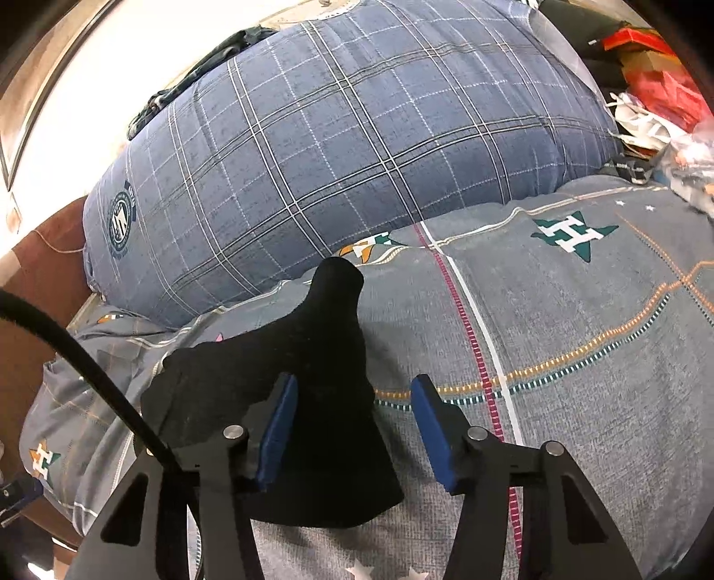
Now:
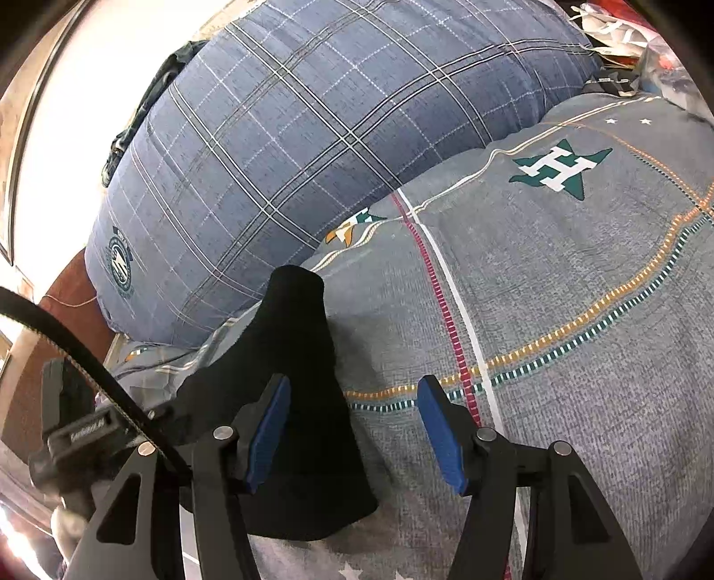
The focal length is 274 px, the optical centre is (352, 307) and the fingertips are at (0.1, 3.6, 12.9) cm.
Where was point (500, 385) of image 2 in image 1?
[517, 394]
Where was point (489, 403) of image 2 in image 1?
[508, 408]
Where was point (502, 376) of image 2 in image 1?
[519, 387]
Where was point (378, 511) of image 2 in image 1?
[400, 504]
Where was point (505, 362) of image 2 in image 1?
[521, 376]
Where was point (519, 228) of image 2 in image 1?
[536, 275]
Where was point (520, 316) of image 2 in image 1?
[535, 342]
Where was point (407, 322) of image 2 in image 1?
[432, 335]
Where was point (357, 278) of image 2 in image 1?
[378, 291]
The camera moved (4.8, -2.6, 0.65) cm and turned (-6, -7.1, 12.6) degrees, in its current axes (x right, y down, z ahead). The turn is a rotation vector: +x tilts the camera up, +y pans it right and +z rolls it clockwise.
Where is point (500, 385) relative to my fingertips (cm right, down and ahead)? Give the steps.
Same point in image 1: (517, 394)
Lens distortion: too large to triangulate
Estimated depth ~ 12.1 cm
Right of the camera ~ 7.5 cm
Down from the camera ~ 4.0 cm
From the fingertips = (right, down, depth) - fingertips = (7.5, 4.0, 12.1) - (0.1, 3.6, 12.9) = (7.4, 0.4, -0.8) cm
If I closed now, would that point be between the fingertips? no
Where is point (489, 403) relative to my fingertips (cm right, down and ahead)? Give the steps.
Same point in image 1: (508, 408)
Lens distortion: too large to triangulate
Estimated depth ~ 12.0 cm
Right of the camera ~ 6.9 cm
Down from the camera ~ 4.8 cm
From the fingertips = (right, down, depth) - fingertips = (6.9, 4.8, 12.0) - (0.1, 3.6, 12.9) = (6.8, 1.2, -0.9) cm
If I closed now, would that point be between the fingertips? no
